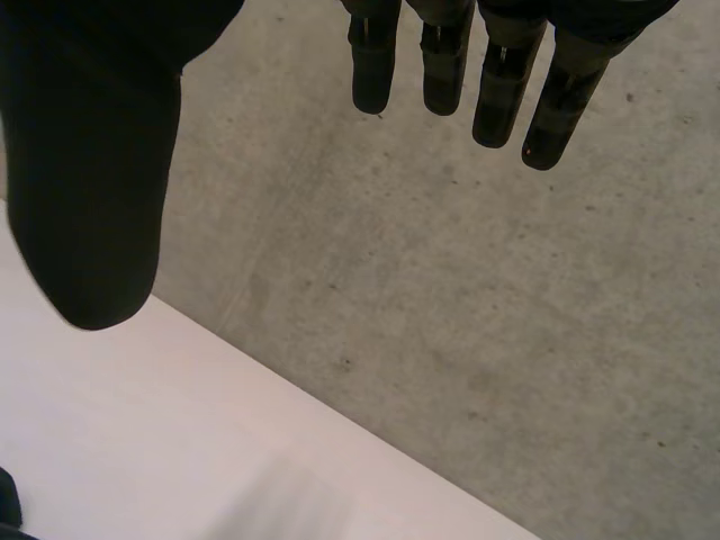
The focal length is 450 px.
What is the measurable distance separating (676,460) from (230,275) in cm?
70.4

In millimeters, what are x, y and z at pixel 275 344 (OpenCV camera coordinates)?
(-130, 126, 714)

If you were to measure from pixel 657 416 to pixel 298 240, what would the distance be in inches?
22.48

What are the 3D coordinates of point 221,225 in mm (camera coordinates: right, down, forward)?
(-219, -66, 720)

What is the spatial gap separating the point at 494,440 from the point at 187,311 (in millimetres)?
528

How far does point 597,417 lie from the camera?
2.041ft

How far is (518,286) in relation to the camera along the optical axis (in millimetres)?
634

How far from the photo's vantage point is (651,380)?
605 mm

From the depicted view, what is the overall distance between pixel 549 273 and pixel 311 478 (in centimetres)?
42.0

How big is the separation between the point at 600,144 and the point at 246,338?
0.597m

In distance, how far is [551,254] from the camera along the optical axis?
62.2 cm

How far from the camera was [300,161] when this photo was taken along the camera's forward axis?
68.7cm

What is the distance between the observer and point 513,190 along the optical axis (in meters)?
0.627

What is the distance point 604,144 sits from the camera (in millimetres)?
598

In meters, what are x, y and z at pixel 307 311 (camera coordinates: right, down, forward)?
(-0.076, 0.071, 0.700)

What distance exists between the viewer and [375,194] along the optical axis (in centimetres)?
66.7

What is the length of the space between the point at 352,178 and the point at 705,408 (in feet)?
1.915

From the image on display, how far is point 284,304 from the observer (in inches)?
27.83
